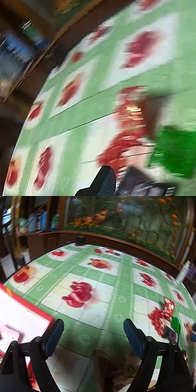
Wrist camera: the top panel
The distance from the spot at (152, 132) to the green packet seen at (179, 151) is 4.8 centimetres.
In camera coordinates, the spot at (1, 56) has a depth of 172.7 centimetres.
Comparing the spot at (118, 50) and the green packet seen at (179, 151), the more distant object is the spot at (118, 50).
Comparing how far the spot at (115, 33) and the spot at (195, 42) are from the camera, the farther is the spot at (115, 33).
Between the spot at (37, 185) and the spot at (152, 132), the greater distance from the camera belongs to the spot at (37, 185).
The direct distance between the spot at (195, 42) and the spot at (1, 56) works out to 183.4 centimetres.
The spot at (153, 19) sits 36.9 centimetres from the camera.
